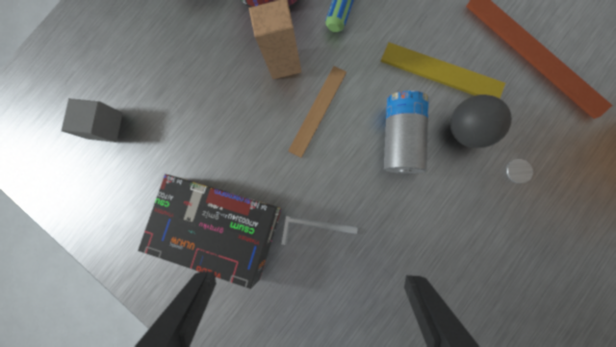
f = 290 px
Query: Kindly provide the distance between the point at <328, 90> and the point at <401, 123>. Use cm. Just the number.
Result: 7.5
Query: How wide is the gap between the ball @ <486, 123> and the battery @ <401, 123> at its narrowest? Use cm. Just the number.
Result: 1.8
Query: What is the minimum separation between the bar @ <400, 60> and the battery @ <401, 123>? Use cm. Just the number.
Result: 2.8
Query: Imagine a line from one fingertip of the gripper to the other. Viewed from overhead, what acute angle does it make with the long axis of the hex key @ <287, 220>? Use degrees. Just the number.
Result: 8
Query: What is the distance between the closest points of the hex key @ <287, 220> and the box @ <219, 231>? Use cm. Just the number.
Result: 0.5
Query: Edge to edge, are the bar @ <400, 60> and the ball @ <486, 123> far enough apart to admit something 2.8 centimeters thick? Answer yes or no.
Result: no
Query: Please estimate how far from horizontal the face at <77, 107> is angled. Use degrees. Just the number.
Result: 0
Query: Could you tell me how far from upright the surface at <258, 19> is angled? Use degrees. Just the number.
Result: 89
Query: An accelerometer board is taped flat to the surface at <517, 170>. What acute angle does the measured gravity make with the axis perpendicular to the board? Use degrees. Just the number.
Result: 0
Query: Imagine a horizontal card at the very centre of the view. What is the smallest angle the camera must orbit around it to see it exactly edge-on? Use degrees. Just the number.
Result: 81
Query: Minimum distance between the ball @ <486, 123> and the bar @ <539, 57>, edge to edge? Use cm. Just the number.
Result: 6.3
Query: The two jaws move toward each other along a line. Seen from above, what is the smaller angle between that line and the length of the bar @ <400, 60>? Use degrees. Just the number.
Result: 22
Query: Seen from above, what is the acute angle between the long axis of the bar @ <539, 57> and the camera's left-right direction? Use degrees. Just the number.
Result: 49
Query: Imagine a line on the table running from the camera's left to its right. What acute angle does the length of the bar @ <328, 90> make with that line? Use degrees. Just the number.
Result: 62
